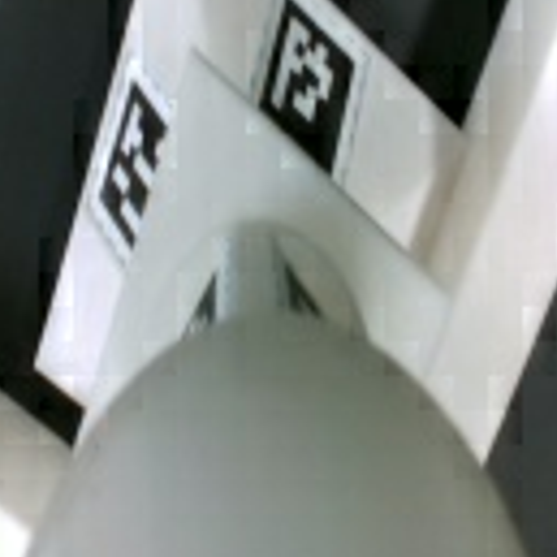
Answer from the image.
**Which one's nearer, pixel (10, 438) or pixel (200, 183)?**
pixel (200, 183)

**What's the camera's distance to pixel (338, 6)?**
18.0 centimetres

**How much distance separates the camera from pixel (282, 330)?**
7.5 centimetres

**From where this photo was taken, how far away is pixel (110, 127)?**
17.3 centimetres

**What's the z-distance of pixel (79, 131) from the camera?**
18.0 centimetres

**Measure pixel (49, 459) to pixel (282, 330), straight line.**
12.9 centimetres

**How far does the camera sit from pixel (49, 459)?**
18.5 centimetres

